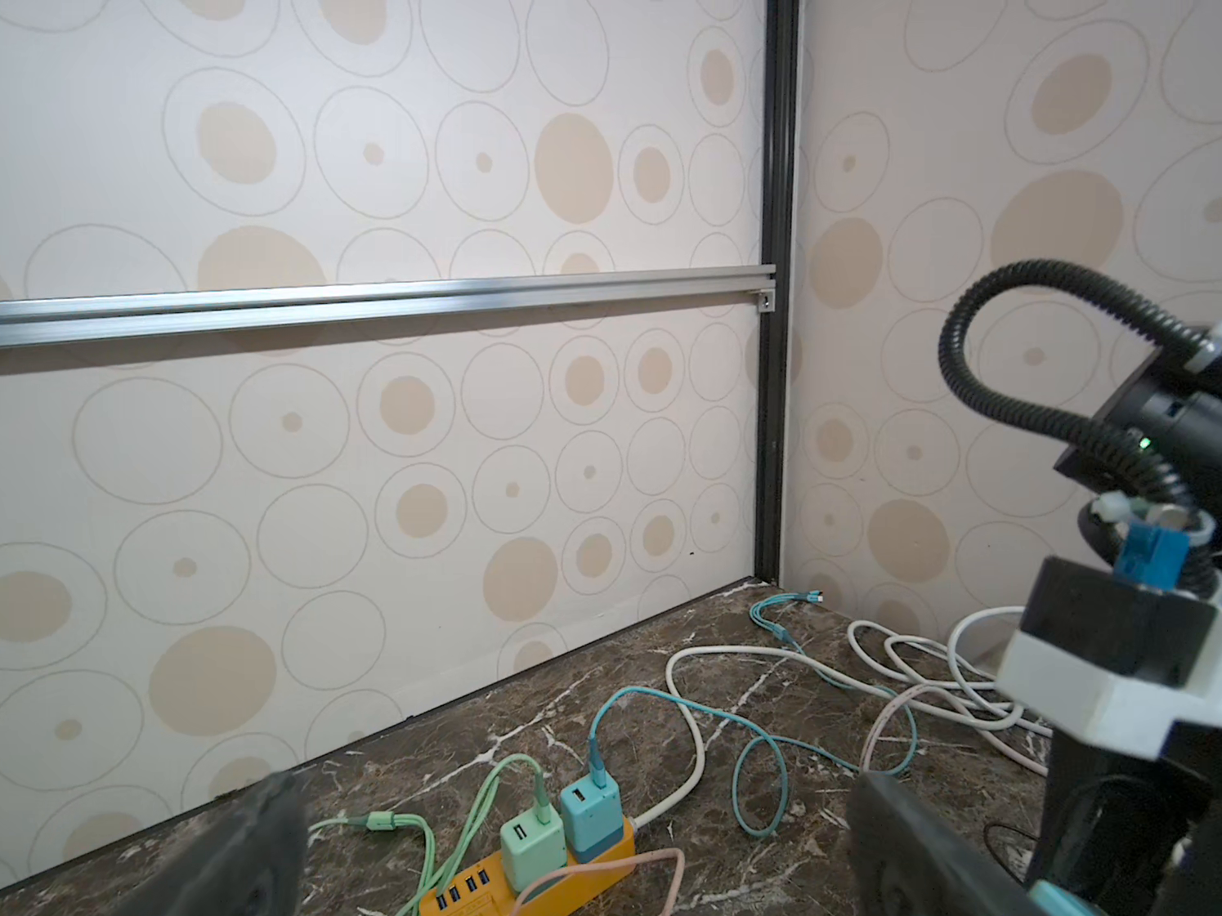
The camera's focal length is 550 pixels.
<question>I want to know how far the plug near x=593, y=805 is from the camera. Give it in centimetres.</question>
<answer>38.8 cm</answer>
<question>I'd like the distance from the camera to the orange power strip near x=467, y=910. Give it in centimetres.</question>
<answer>37.1 cm</answer>
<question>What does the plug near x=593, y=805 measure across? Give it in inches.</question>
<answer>1.8 in</answer>
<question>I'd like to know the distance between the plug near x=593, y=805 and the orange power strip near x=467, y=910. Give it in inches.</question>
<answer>4.1 in</answer>
